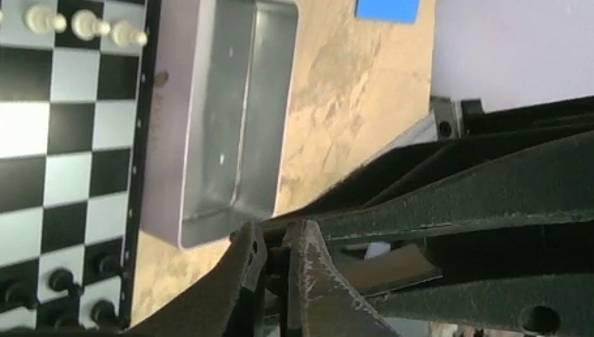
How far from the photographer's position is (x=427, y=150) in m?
0.191

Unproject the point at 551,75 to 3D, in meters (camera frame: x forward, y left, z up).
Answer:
(0.781, -0.364, 0.133)

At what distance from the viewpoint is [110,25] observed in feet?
1.153

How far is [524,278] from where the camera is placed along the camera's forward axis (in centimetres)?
14.3

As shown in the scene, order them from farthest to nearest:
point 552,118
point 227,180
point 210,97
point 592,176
1. point 227,180
2. point 210,97
3. point 552,118
4. point 592,176

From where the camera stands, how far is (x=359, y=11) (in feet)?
2.034

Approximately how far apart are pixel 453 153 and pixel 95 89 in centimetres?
25.3

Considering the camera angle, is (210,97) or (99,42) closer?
(99,42)

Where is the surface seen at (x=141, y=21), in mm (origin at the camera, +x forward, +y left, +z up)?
(371, 103, 98)

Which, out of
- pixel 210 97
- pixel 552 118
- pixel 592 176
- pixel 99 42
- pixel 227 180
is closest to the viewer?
pixel 592 176

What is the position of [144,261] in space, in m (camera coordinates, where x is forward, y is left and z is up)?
(0.451, 0.120, -0.073)

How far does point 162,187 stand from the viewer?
0.403 m

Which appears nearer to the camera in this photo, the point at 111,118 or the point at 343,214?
the point at 343,214

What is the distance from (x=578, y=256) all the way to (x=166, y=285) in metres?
0.390

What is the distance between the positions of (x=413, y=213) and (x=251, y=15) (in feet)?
1.183

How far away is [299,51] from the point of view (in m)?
0.551

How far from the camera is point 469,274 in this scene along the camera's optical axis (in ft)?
0.487

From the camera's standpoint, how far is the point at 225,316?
0.083 m

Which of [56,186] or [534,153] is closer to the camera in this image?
[534,153]

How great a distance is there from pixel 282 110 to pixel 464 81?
1.587ft

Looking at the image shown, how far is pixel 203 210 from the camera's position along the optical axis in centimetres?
48.8

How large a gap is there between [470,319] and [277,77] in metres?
0.352

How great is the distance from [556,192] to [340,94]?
1.655ft
